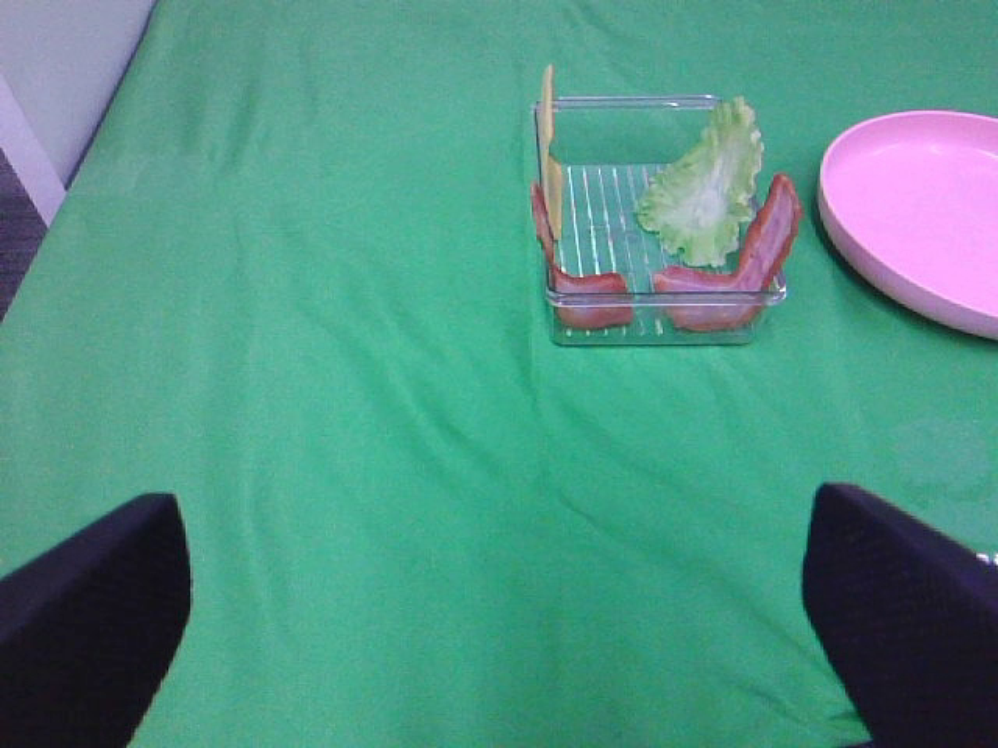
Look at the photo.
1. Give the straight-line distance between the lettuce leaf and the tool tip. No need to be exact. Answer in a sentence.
From the fingertips, the distance to the lettuce leaf comes to 44 cm.
